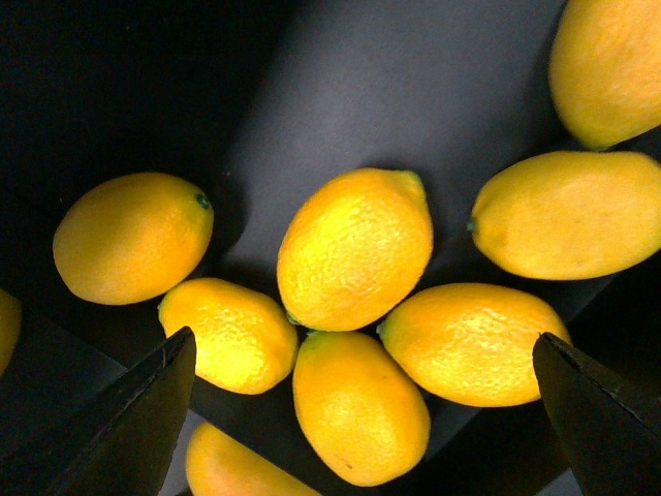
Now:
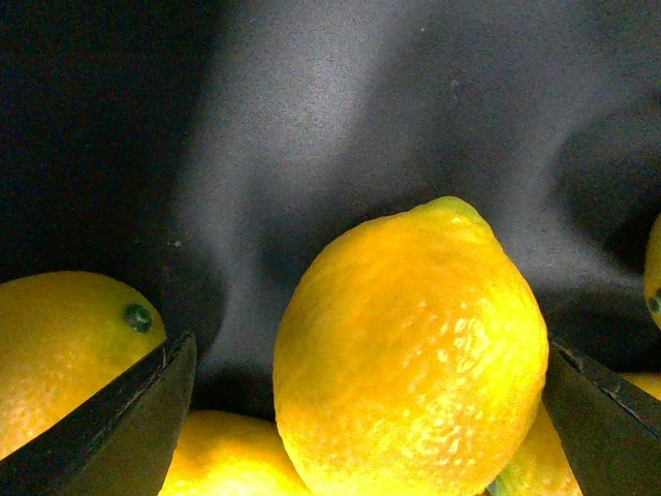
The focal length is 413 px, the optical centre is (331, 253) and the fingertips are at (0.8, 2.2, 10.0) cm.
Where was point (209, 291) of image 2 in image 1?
[241, 205]
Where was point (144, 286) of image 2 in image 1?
[205, 191]
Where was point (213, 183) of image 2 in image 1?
[256, 142]
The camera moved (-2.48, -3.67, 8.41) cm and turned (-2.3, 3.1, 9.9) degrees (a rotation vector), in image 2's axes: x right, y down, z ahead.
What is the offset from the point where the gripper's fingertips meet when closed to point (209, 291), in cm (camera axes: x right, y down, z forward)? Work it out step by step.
In image 1: (241, 205)
Lens distortion: small
Corrected for the turn = (241, 205) rotated by (2.3, -3.1, -9.9) degrees = (208, 206)
Shift in y = 206 - 291 = -85 px
Pixels from centre = 206 - 253 = -47 px
Depth = (focal length × move down - pixels from centre × move ahead) / shift = (413 × (-3.67) - (-47) × 8.41) / (-85) = (-1515.71 - (-395.27)) / (-85) = -1120.44 / (-85) = 13.2 cm
Right of the camera = (x - centre x) × depth / focal length = (209 - 331) × 13.2 / 413 = -3.9 cm
Down from the camera = (y - centre y) × depth / focal length = (291 - 253) × 13.2 / 413 = 1.2 cm
From the fingertips = (right, down, depth) - fingertips = (-3.9, 1.2, 13.2) - (0.8, 2.2, 10.0) = (-4.7, -1.0, 3.2) cm
Between the fingers? no
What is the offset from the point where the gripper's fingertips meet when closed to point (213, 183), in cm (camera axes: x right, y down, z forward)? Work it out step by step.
In image 1: (256, 142)
Lens distortion: small
Corrected for the turn = (256, 142) rotated by (2.3, -3.1, -9.9) degrees = (212, 139)
Shift in y = 139 - 183 = -44 px
Pixels from centre = 139 - 253 = -114 px
Depth = (focal length × move down - pixels from centre × move ahead) / shift = (413 × (-3.67) - (-114) × 8.41) / (-44) = (-1515.71 - (-958.74)) / (-44) = -556.97 / (-44) = 12.7 cm
Right of the camera = (x - centre x) × depth / focal length = (213 - 331) × 12.7 / 413 = -3.6 cm
Down from the camera = (y - centre y) × depth / focal length = (183 - 253) × 12.7 / 413 = -2.2 cm
From the fingertips = (right, down, depth) - fingertips = (-3.6, -2.2, 12.7) - (0.8, 2.2, 10.0) = (-4.4, -4.4, 2.7) cm
Between the fingers? no
